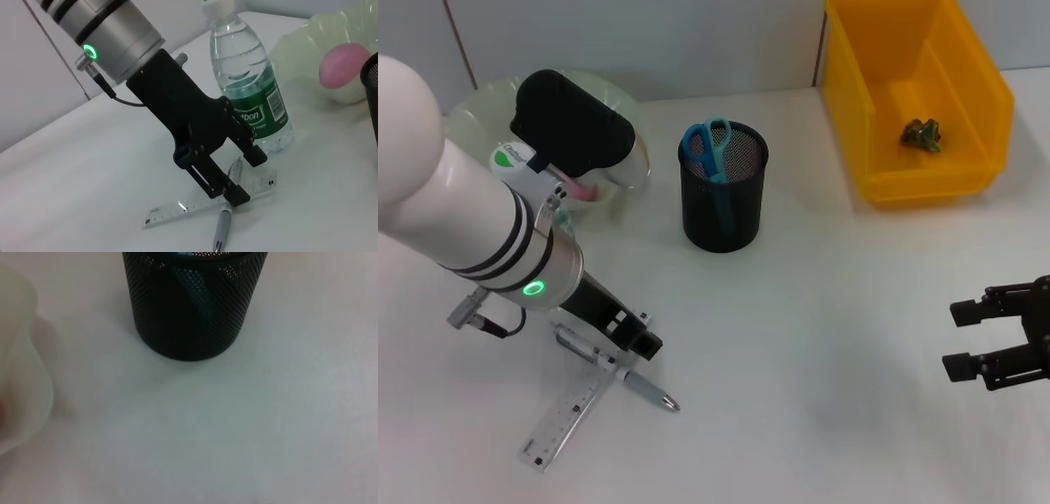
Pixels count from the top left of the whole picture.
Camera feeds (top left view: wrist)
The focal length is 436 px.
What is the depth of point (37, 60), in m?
0.797
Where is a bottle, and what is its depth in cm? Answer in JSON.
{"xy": [247, 92], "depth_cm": 44.4}
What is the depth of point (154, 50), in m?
0.352
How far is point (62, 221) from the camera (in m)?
0.547
